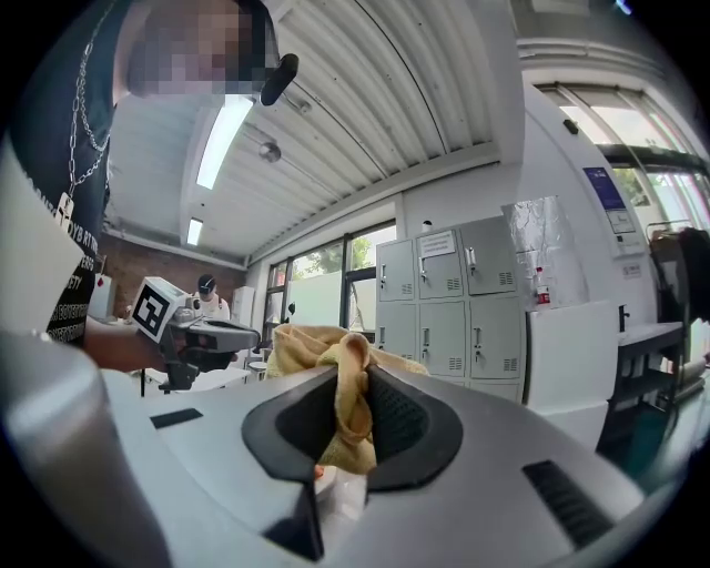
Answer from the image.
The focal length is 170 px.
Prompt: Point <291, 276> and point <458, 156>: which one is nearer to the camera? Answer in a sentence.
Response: Point <458, 156> is nearer the lens.

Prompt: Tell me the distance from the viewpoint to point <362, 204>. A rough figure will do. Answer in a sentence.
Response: I'd estimate 2.1 meters.

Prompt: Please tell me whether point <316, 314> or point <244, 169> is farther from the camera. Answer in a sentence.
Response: Point <316, 314> is further.

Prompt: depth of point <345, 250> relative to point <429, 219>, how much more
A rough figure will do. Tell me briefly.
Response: Just about 1.0 meters.

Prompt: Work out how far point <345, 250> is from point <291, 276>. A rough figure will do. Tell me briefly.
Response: Looks like 1.7 meters.

